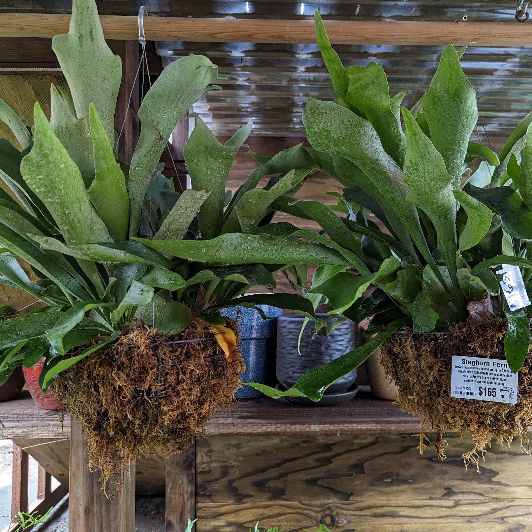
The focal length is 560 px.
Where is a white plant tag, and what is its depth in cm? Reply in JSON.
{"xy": [483, 379], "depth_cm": 85.0}
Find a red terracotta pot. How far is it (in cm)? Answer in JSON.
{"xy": [38, 391], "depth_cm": 127.7}
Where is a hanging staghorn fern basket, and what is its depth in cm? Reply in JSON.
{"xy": [148, 393], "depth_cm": 84.7}
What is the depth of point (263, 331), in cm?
162.1
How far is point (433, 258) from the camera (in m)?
0.900
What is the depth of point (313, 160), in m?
0.932
